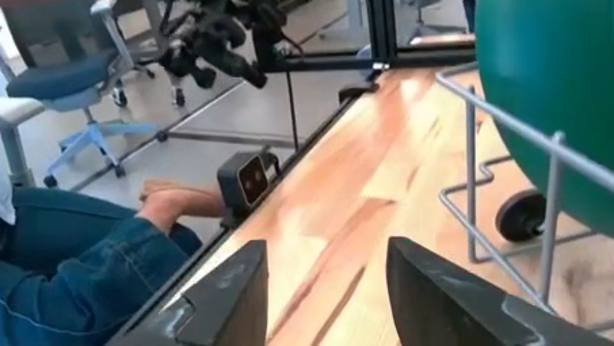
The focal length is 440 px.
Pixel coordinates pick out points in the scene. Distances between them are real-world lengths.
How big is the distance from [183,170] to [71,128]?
121.4 cm

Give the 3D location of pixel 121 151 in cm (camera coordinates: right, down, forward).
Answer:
(-115.1, -13.5, 266.3)

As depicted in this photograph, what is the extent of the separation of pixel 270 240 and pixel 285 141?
198.2 cm

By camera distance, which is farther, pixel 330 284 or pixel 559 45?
pixel 330 284

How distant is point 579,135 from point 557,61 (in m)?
0.035

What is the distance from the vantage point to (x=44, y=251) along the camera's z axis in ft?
2.385

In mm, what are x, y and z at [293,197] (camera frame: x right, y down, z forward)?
(-15, 26, 465)

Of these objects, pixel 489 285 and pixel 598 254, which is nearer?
pixel 489 285

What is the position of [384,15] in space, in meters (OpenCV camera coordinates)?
(0.127, -0.260, 0.744)

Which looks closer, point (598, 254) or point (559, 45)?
point (559, 45)

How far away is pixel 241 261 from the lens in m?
0.091

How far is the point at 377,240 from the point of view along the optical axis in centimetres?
38.0

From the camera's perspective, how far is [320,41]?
12.950 ft

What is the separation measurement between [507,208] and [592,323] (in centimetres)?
9.6

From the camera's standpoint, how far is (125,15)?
3442mm

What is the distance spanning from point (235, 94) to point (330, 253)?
119.80 inches

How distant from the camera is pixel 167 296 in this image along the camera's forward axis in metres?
0.364

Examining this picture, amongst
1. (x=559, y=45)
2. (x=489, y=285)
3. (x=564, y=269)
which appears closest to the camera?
(x=489, y=285)

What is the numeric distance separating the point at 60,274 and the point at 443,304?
24.80 inches

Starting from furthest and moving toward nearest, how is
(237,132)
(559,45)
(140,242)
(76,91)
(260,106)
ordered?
(260,106), (237,132), (76,91), (140,242), (559,45)

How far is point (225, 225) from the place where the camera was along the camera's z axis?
436 millimetres

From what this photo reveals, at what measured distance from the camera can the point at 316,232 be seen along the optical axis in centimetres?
40.4

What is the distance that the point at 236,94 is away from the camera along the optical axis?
328.6 cm
